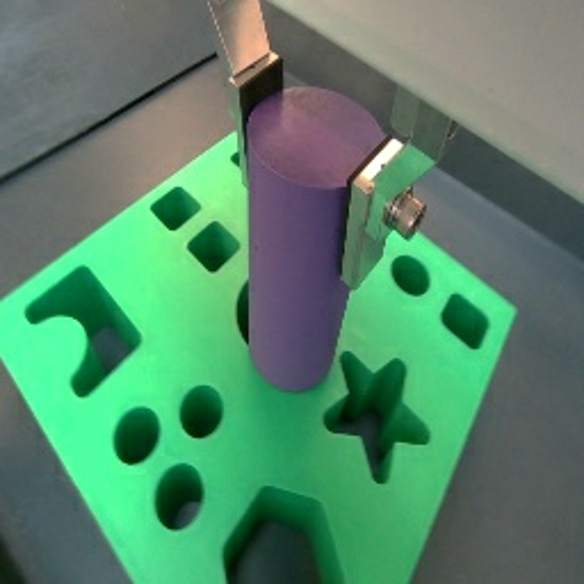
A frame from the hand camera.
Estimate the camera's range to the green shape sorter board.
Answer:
239mm, roughly.
